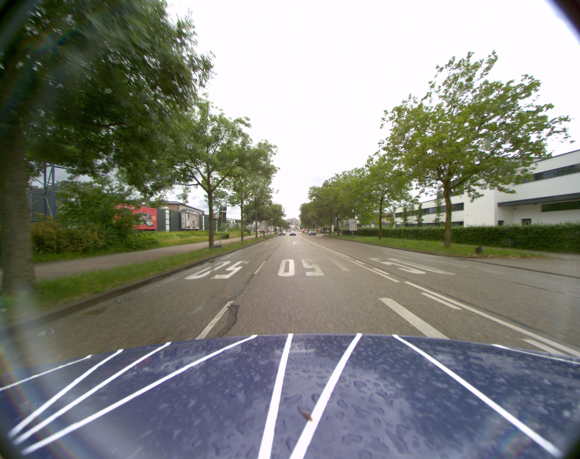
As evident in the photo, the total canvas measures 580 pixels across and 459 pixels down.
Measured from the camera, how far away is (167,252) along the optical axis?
1453 centimetres

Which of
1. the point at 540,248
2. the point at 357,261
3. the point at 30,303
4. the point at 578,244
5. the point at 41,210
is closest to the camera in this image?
the point at 30,303

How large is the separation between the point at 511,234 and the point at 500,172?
5645 mm

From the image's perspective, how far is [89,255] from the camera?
1152 cm

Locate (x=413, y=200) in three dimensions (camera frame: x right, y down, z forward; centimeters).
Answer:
(1420, -363, 2360)

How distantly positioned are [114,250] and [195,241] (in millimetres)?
10627

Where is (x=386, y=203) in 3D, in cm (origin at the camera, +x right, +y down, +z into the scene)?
(1330, -389, 2850)

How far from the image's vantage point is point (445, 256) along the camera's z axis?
12.9 m

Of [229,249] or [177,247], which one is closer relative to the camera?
[229,249]

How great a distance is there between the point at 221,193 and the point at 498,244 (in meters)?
24.0

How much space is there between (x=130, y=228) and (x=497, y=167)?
23876 millimetres

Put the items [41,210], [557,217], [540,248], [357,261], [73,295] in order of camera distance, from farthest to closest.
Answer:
[557,217], [41,210], [540,248], [357,261], [73,295]

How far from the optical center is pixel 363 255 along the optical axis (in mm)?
13161

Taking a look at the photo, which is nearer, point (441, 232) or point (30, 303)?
point (30, 303)

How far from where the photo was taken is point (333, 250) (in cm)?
1607

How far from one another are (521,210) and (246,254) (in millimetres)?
35936

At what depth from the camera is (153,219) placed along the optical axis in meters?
31.4

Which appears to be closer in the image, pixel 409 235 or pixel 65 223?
pixel 65 223

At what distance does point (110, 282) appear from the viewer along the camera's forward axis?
5.93 meters

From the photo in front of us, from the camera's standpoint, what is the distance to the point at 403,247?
1805 centimetres

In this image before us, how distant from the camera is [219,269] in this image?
940 centimetres

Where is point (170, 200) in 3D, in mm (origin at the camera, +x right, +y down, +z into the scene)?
(-9475, -2444, 15944)

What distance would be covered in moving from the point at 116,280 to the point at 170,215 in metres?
35.3
